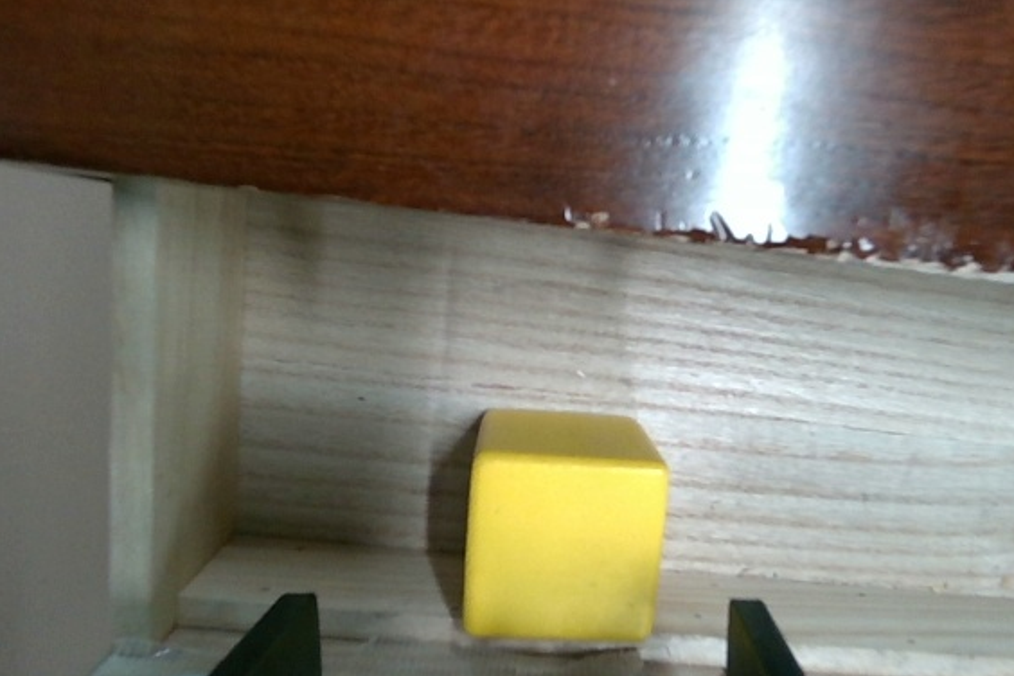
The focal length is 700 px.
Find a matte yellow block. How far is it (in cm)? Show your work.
Position in the image: (569, 486)
Edges: (470, 521), (662, 533)
Size in pixels = √((662 − 470)² + (533 − 521)²) = 192 px
Physical size ≈ 4.8 cm
Distance from the camera = focal length × physical size ÷ size in pixels = 700 × 4.8 ÷ 192 = 17.5 cm
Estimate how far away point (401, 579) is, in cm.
20.2
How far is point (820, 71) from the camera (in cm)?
12.2
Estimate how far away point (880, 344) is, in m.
0.221
